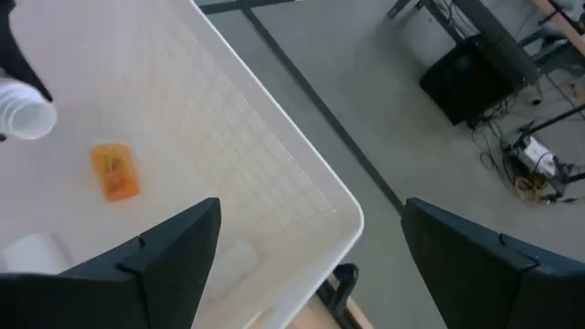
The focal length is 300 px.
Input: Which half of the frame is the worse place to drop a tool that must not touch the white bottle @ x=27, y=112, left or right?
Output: left
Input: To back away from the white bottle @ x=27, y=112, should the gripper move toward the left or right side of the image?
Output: right
